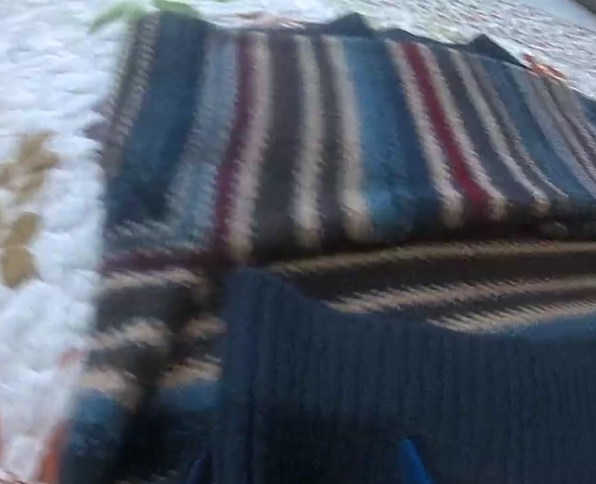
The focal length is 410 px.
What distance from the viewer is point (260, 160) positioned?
0.590ft

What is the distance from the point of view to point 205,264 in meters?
0.150

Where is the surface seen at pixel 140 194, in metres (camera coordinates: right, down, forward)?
(-0.064, -0.022, 0.161)

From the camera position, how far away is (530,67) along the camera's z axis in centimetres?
35.3

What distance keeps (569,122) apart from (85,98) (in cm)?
33.0

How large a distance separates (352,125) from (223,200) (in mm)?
80

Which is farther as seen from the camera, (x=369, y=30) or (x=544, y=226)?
(x=369, y=30)

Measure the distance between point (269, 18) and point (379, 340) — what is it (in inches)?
10.74

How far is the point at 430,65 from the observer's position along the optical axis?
0.809 ft

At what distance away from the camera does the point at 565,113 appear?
10.26 inches

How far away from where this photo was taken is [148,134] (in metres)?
0.178

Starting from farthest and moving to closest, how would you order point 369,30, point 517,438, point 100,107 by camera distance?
point 369,30 > point 100,107 > point 517,438

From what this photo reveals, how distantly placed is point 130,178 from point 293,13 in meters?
0.234

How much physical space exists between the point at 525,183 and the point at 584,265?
6.8 cm

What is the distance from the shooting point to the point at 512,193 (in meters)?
0.188

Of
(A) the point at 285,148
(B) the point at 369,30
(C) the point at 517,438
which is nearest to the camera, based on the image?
(C) the point at 517,438

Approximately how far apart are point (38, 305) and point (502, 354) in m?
0.205

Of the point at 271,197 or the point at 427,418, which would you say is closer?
the point at 427,418

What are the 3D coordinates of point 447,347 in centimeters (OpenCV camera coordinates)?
(6.3, 4.3, 16.1)

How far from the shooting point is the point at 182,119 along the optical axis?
0.186 meters

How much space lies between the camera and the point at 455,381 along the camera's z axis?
15.3 centimetres

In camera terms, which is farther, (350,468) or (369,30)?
(369,30)

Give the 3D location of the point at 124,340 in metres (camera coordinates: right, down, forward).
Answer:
(-0.061, 0.032, 0.131)
